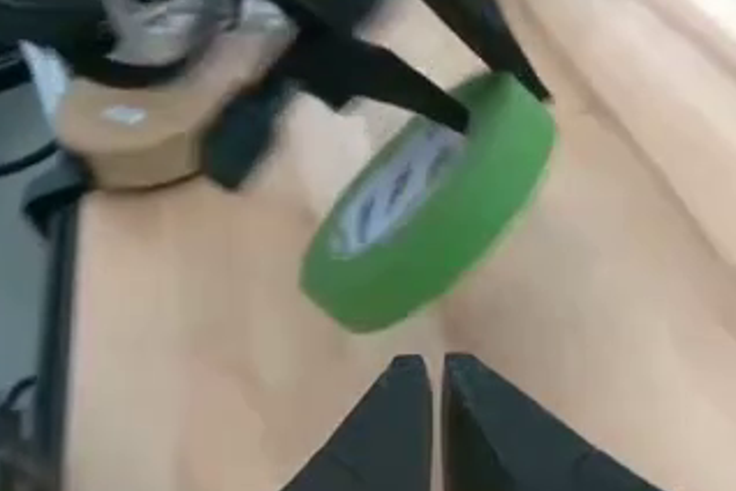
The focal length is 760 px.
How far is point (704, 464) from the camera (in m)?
0.29
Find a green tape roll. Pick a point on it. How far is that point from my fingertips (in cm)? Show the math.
Where the fingertips would meet: pixel (438, 386), depth ≈ 10.9 cm
Green tape roll: pixel (440, 193), depth ≈ 26.5 cm
Ahead = object depth − fingertip depth = 26.5 − 10.9 = 15.6 cm
Right of the fingertips ≈ 1.6 cm
Down from the fingertips ≈ -4.1 cm
Distance = √(ahead² + right² + down²) = √(15.6² + 1.6² + (-4.1)²) = 16.2 cm
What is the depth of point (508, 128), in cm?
26.7
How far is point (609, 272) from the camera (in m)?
0.37
